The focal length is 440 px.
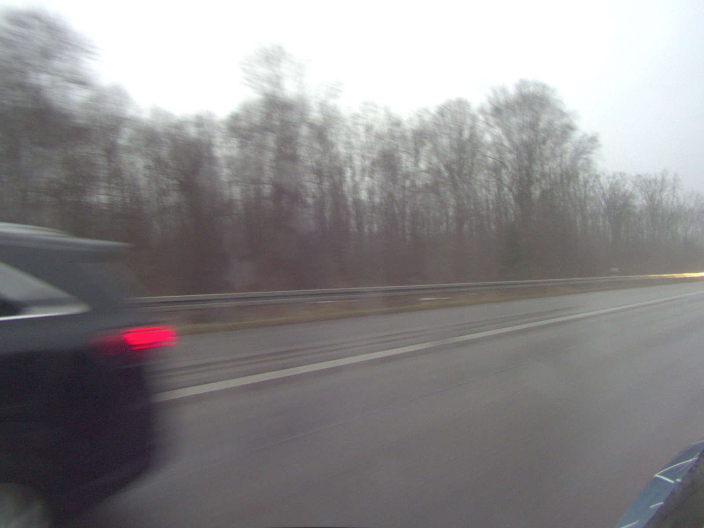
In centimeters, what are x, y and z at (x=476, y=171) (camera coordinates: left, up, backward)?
(-1689, 1216, -6122)

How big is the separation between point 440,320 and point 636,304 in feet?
32.7

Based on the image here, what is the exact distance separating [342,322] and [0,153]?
37965mm

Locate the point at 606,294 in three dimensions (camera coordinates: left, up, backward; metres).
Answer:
(-12.50, -1.42, -22.59)

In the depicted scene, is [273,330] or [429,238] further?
[429,238]

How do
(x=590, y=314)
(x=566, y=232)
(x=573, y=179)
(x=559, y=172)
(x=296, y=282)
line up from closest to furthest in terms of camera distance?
(x=590, y=314) → (x=296, y=282) → (x=566, y=232) → (x=559, y=172) → (x=573, y=179)

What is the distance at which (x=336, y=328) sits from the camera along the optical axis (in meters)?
9.73

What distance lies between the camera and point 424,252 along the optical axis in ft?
180

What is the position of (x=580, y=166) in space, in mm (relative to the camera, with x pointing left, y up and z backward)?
(-27633, 11442, -55405)

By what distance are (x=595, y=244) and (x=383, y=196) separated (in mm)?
58581

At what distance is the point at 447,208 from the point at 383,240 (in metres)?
40.0

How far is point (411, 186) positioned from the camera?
184 feet

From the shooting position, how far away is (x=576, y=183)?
55.1m

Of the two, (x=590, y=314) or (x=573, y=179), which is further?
(x=573, y=179)

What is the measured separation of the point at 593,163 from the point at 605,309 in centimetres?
4182

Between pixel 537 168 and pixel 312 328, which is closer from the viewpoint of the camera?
pixel 312 328

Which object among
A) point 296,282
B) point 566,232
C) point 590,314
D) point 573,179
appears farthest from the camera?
point 573,179

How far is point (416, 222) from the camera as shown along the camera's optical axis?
183 ft

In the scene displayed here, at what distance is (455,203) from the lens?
192ft

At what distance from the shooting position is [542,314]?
13.0 metres

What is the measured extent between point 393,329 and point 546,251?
142ft

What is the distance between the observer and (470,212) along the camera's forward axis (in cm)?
5569

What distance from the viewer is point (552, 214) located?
48.2 metres
